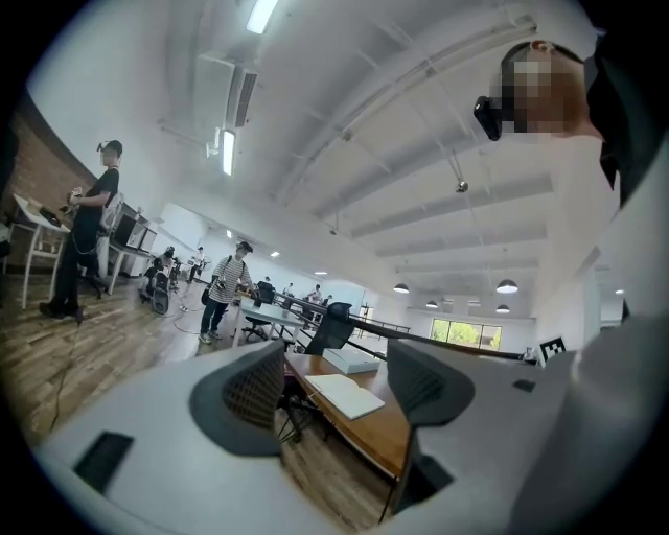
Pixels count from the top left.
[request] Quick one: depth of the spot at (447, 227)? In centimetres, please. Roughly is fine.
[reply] ~355 centimetres
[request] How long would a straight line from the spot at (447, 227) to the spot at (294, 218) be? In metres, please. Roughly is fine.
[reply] ~4.29 metres
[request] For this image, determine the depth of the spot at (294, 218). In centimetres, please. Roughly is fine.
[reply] ~449 centimetres
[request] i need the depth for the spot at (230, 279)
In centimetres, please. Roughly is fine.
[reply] ~211 centimetres
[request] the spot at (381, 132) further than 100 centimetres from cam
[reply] yep
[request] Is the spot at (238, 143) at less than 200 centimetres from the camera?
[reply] nope
